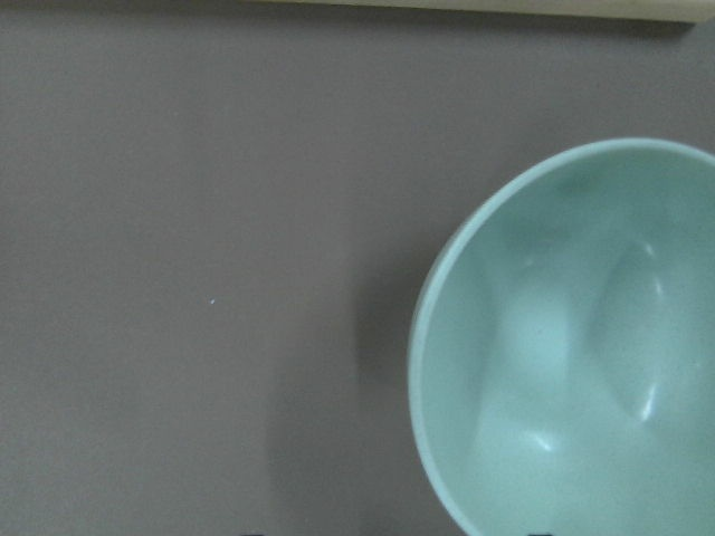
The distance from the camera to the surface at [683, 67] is 21.0 centimeters.
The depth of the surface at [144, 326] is 18.5 centimeters.
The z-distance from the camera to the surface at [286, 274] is 19.2 centimeters.
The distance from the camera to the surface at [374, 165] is 19.4 centimeters.
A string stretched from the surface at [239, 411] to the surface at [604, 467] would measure 13.8 centimeters.
